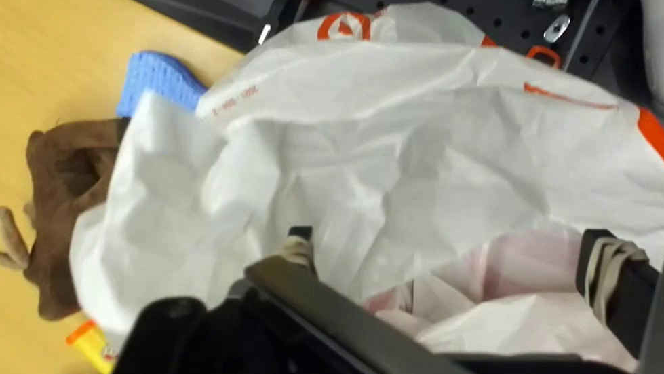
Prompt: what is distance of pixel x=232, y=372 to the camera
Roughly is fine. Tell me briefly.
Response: Pixel x=232, y=372 lies at roughly 4 in from the camera.

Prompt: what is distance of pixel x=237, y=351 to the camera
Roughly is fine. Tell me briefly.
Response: Pixel x=237, y=351 lies at roughly 4 in from the camera.

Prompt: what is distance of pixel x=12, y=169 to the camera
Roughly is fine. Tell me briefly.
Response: Pixel x=12, y=169 lies at roughly 21 in from the camera.

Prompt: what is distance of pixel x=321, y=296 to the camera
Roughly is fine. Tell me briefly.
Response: Pixel x=321, y=296 lies at roughly 4 in from the camera.

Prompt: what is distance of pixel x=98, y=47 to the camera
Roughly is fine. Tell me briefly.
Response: Pixel x=98, y=47 lies at roughly 19 in from the camera.

